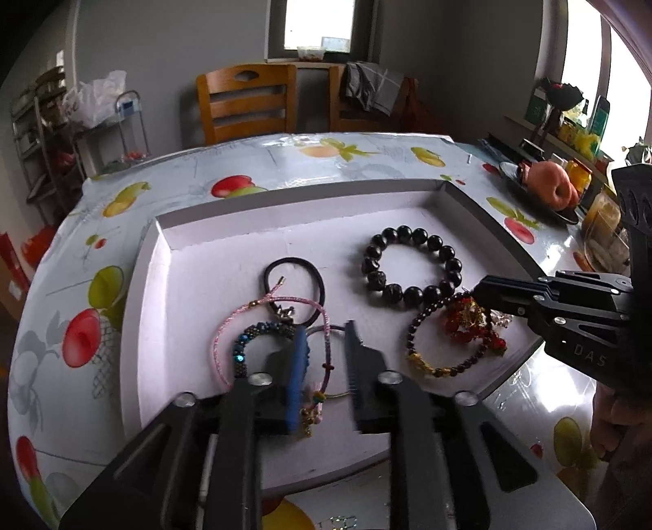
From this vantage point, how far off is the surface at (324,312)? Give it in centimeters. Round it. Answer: Approx. 15 centimeters.
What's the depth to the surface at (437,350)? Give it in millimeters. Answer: Approx. 144 millimeters.
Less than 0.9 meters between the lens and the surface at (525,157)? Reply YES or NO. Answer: YES.
